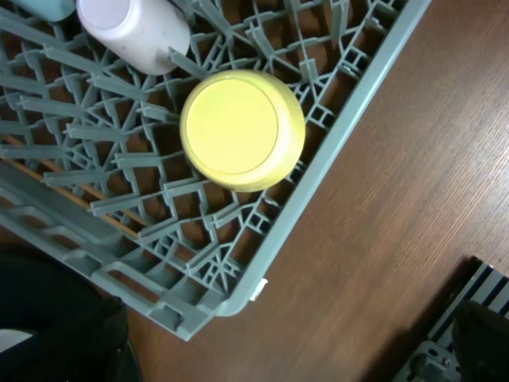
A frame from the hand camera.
If every pixel's x were replaced by width minus x, which side would the dark stand at x=483, y=317 land on, right or left?

left

Which way should the rack at x=164, y=264 slide to get closer to the centre of the photo, right or left?

right

